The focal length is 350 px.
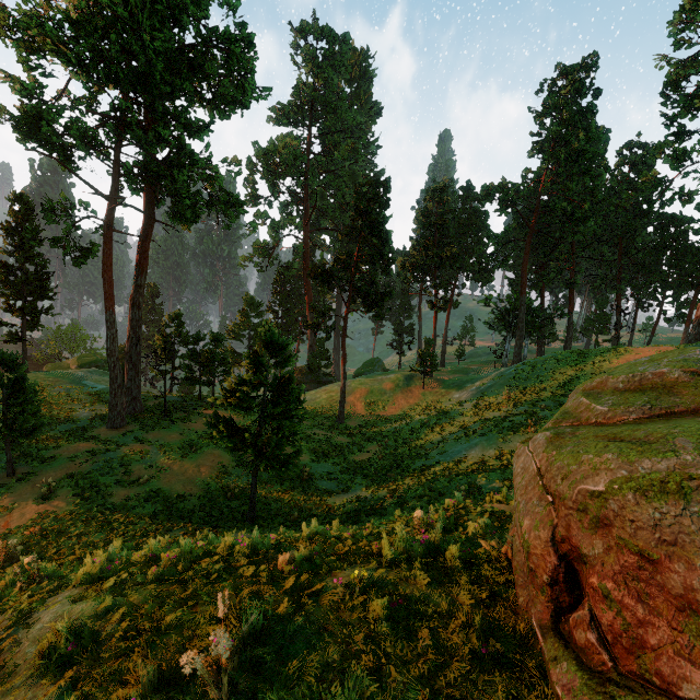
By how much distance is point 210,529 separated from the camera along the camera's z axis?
1420cm

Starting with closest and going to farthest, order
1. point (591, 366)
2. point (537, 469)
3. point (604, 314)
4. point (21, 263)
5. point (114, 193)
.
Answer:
1. point (537, 469)
2. point (114, 193)
3. point (591, 366)
4. point (21, 263)
5. point (604, 314)

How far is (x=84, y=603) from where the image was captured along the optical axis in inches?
183

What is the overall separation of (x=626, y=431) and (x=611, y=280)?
6922 cm

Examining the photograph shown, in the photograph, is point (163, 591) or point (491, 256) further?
point (491, 256)

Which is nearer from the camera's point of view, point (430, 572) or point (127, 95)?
point (430, 572)

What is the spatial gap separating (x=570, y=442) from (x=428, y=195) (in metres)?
45.7

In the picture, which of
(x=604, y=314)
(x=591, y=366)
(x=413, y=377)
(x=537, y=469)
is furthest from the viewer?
(x=604, y=314)

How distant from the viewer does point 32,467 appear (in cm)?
1753

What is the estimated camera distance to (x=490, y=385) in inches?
1378

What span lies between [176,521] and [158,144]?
67.5 feet

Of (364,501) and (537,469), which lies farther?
(364,501)

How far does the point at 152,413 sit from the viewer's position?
2583 centimetres

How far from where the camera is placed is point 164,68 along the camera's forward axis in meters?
21.7

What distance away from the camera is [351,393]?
41438 millimetres

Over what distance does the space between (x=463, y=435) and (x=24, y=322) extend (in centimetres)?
3981

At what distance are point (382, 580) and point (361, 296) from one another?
33.5 metres

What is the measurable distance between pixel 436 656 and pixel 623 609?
182 cm

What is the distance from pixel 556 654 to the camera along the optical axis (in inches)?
96.1

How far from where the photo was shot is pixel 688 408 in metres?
3.41

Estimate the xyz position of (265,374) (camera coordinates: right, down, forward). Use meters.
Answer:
(-3.40, 0.99, 14.03)

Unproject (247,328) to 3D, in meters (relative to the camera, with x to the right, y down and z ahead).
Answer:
(-15.07, -3.14, 51.56)

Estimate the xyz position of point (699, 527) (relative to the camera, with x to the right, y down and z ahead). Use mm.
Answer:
(2020, 1028, 2023)
